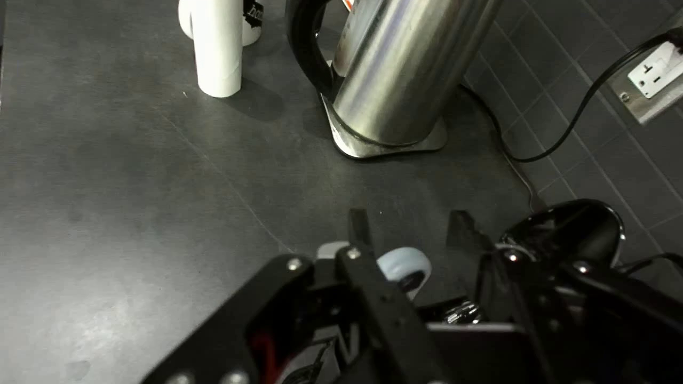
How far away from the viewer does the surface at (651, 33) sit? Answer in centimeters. 38 cm
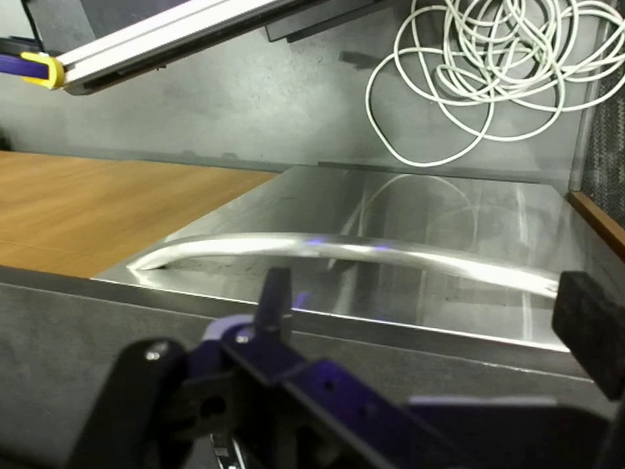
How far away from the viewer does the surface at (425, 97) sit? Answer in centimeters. 112 cm
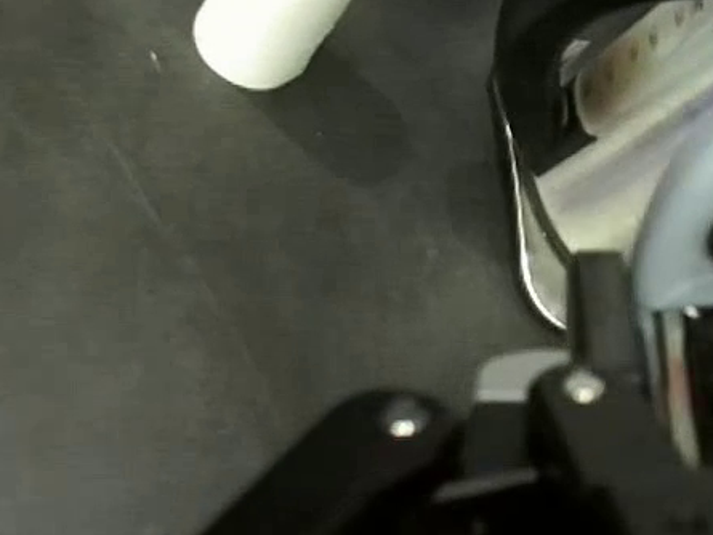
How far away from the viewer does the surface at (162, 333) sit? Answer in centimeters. 49 cm
